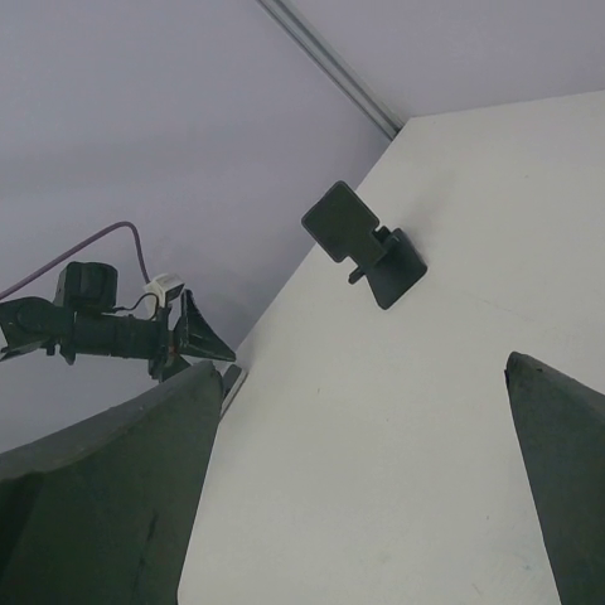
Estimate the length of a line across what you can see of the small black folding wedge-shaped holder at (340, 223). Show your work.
Actual span: about 13.6 cm
Edge pixels: (320, 201), (408, 289)
Span in the image = sqrt((408 - 320)^2 + (289 - 201)^2) = 124 px
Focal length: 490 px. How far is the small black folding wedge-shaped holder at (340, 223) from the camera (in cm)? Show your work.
Distance = focal length * actual span / span in the image = 490 * 13.6 / 124 = 53.7 cm
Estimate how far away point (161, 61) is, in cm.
72.2
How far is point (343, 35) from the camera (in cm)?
74.5
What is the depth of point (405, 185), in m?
0.710
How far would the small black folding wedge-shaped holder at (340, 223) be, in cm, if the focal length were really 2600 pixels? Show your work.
Distance = focal length * actual span / span in the image = 2600 * 13.6 / 124 = 285.2 cm
